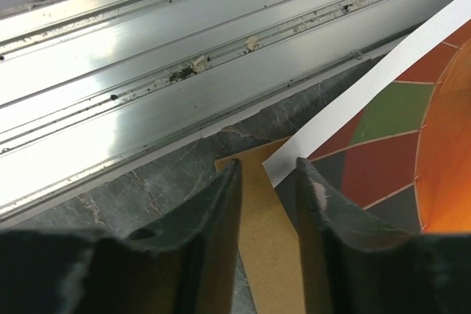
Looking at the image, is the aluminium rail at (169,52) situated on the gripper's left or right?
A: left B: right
A
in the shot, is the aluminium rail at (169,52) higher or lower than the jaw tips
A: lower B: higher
B
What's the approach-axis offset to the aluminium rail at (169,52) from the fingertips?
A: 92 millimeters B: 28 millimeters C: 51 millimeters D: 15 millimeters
C
